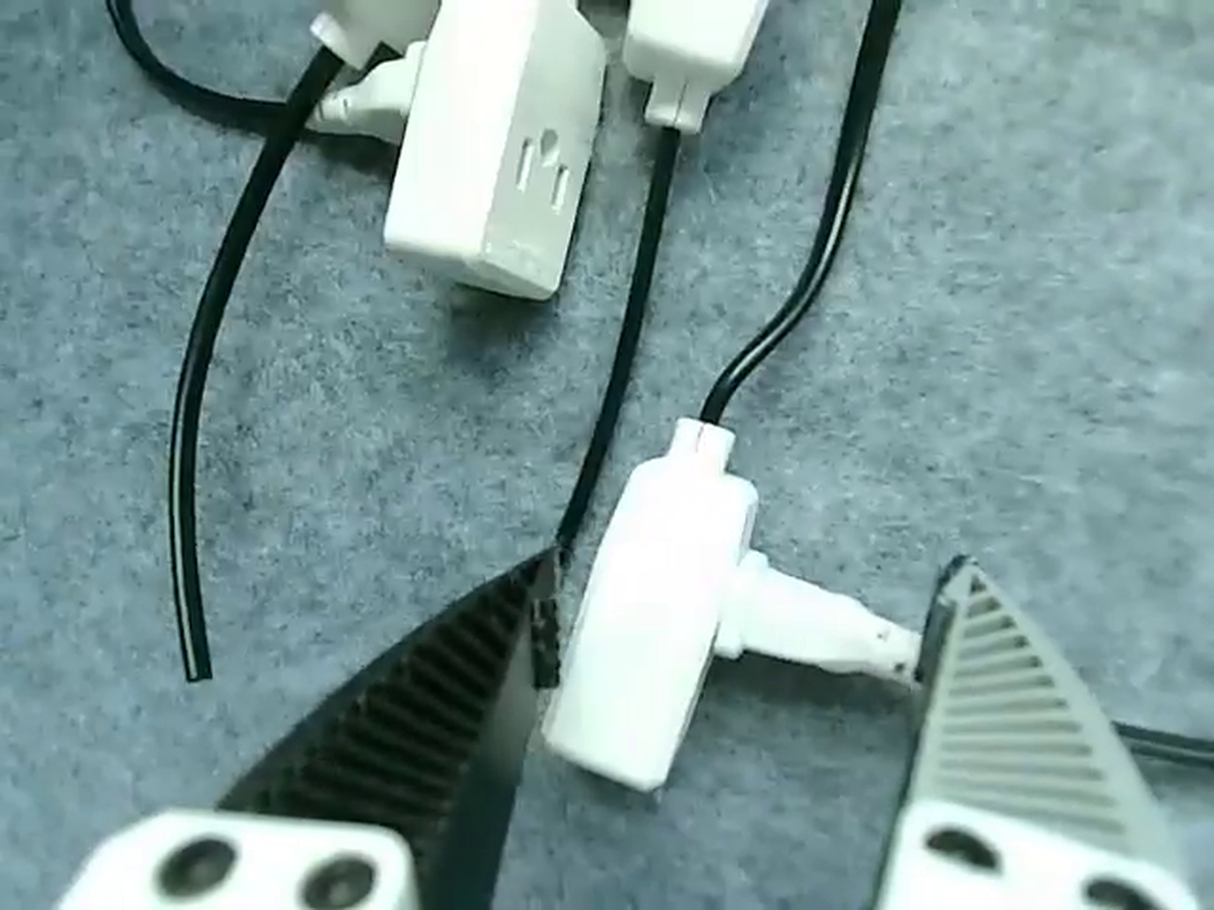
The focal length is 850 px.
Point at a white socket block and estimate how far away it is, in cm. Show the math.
Location: (645, 628)
Opposite edges: (599, 775), (713, 427)
Size in pixels = √((713 - 599)² + (775 - 427)²) = 366 px
True size ≈ 5.6 cm
Depth = focal length · true size / size in pixels = 850 · 5.6 / 366 = 13.0 cm
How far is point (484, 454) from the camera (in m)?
0.164
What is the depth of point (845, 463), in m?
0.145
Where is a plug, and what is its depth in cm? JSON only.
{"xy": [816, 628], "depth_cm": 12.9}
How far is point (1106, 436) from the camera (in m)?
0.134
